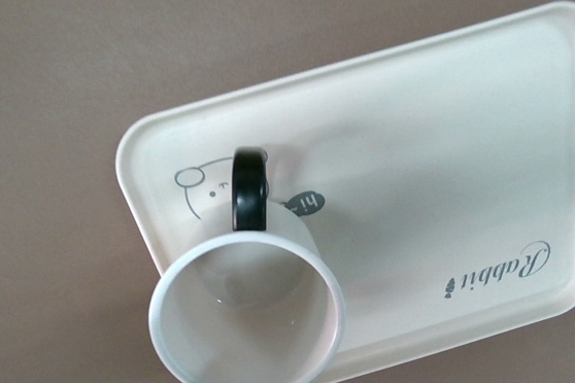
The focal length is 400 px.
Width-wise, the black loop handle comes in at 16mm.
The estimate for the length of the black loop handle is 42mm.
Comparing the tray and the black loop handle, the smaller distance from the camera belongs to the black loop handle.
